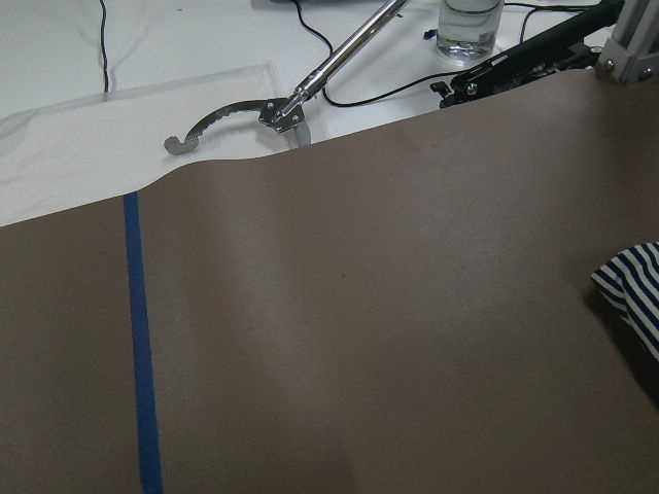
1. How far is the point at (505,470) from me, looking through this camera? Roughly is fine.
220 mm
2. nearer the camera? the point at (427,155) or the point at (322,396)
the point at (322,396)
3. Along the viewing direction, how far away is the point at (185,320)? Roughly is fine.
278 mm
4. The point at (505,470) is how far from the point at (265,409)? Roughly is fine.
118 mm
